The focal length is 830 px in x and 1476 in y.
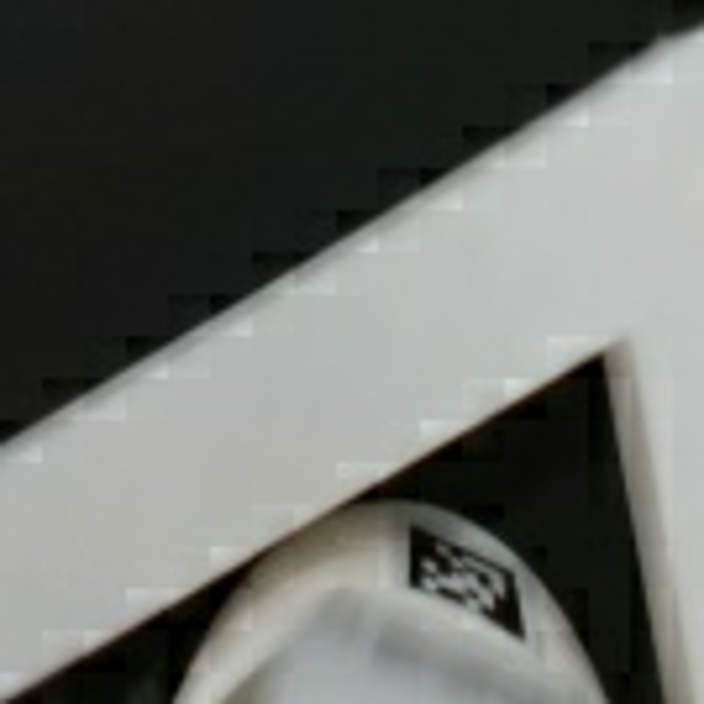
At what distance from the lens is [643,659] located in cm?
15.6

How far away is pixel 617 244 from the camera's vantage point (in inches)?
4.73

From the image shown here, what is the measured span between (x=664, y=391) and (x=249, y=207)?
7.6cm

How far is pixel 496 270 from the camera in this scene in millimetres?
121

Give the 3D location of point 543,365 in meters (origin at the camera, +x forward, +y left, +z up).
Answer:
(0.122, -0.029, -0.001)

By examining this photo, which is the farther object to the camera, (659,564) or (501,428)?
(501,428)

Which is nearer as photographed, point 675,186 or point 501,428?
point 675,186

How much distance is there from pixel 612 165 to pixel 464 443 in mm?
47

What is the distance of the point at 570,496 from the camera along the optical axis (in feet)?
0.504

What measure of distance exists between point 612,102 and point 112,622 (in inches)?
3.42

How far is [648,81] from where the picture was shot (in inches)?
4.64

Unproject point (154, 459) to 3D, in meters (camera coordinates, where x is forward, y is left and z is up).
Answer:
(0.127, 0.029, -0.009)

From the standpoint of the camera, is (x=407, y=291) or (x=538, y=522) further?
(x=538, y=522)

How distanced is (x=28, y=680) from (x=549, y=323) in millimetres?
85

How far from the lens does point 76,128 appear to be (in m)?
0.155

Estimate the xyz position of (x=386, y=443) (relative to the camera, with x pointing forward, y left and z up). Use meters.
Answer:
(0.125, -0.005, -0.008)

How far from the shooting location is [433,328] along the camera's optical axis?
123 millimetres

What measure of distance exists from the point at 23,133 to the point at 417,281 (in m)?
0.078

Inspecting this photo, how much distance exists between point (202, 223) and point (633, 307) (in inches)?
3.07

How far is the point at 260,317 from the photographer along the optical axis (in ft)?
0.407

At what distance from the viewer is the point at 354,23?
14.9 cm
